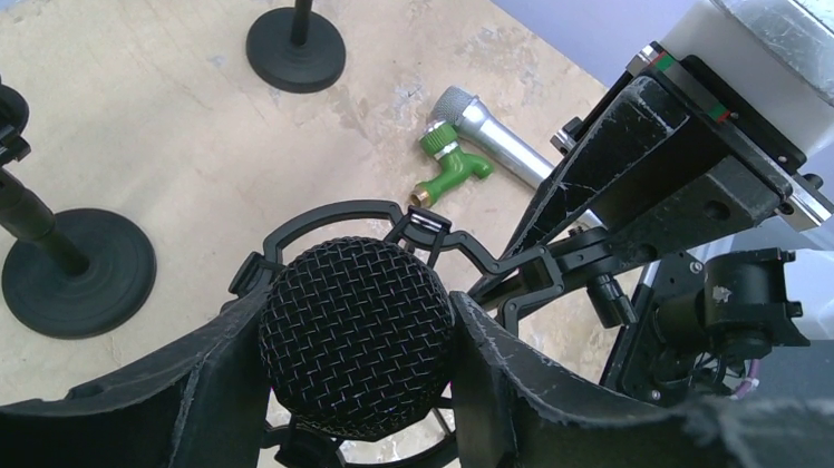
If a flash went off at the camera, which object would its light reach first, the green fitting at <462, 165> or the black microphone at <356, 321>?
the black microphone
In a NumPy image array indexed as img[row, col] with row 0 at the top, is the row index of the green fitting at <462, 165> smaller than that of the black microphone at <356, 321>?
yes
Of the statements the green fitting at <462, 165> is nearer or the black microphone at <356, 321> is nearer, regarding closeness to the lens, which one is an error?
the green fitting is nearer
